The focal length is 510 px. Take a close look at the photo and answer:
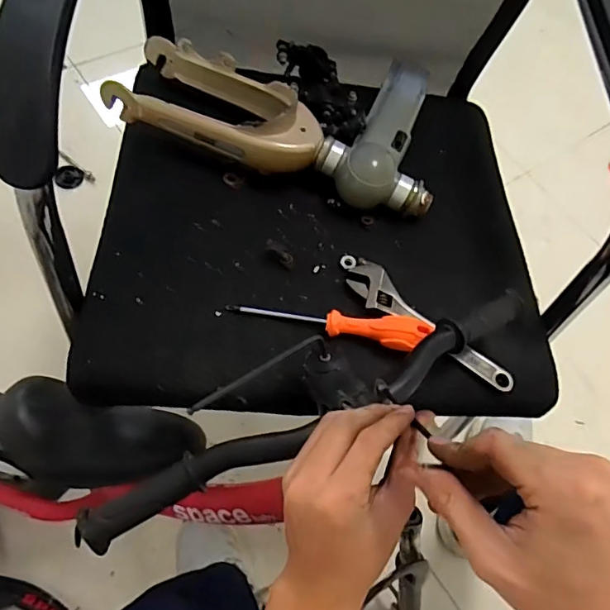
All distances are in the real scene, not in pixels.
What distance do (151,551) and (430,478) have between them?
2.312 ft

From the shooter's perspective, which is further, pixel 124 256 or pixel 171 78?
pixel 171 78

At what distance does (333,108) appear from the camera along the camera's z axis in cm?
62.4

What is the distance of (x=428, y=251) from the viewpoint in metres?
0.568

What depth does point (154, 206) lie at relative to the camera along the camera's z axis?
53.3 centimetres

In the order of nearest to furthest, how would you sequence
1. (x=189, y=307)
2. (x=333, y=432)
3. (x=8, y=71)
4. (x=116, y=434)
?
(x=333, y=432), (x=8, y=71), (x=189, y=307), (x=116, y=434)

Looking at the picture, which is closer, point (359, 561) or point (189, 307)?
point (359, 561)

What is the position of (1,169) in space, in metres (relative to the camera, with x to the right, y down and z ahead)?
(-0.217, -0.097, 0.367)

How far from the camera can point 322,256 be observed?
54.9 cm

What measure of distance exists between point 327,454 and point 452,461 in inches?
2.80

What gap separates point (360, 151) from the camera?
561mm

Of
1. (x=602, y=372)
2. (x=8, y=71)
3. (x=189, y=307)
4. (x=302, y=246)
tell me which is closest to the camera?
(x=8, y=71)

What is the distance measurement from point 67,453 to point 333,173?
1.449ft

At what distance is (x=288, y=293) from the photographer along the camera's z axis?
0.520 meters

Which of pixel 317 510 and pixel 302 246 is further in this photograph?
pixel 302 246

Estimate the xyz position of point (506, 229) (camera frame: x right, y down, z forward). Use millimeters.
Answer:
(237, -89, 603)

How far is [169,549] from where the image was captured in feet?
2.736

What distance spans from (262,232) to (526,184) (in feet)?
3.221

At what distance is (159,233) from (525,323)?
0.389m

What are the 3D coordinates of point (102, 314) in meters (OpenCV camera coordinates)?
(-0.194, 0.009, 0.491)

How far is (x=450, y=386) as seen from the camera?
51.0cm

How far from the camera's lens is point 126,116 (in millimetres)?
568

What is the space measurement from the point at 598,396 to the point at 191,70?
3.219ft
